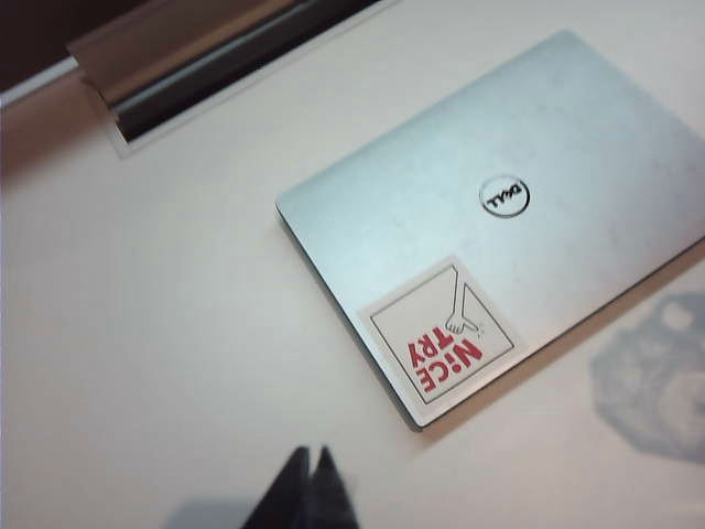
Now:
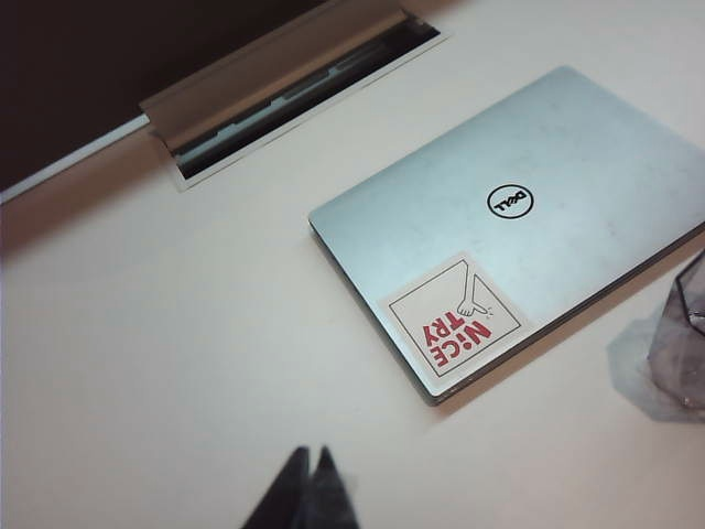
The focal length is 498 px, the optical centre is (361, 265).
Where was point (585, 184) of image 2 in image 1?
[586, 180]
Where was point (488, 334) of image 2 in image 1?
[479, 355]
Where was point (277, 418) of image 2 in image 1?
[246, 440]
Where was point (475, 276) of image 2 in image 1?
[465, 285]
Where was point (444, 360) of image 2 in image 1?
[431, 385]
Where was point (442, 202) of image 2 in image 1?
[429, 193]
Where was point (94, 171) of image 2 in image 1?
[15, 126]
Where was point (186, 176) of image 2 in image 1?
[128, 139]
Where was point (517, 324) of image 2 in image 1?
[510, 345]
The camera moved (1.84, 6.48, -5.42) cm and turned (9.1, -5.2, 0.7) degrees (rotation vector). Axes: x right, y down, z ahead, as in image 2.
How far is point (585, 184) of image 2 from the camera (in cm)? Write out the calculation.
Same point in image 1: (586, 180)
Lens distortion: small
Without the rotation = (586, 180) rotated by (-9.1, 5.2, -0.7) degrees = (638, 255)
Parallax in y = 255 - 184 = 71 px
Pixels from centre = 255 - 265 = -10 px
Depth = (focal length · move down - pixels from centre · move ahead) / parallax = (498 · 6.48 - (-10) · (-5.42)) / 71 = (3227.04 - 54.2) / 71 = 3172.84 / 71 = 44.7 cm
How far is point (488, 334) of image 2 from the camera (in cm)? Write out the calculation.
Same point in image 1: (479, 355)
Lens distortion: small
Without the rotation = (479, 355) rotated by (-9.1, 5.2, -0.7) degrees = (536, 442)
Parallax in y = 442 - 334 = 108 px
Pixels from centre = 442 - 265 = 177 px
Depth = (focal length · move down - pixels from centre · move ahead) / parallax = (498 · 6.48 - 177 · (-5.42)) / 108 = (3227.04 - (-959.34)) / 108 = 4186.38 / 108 = 38.8 cm
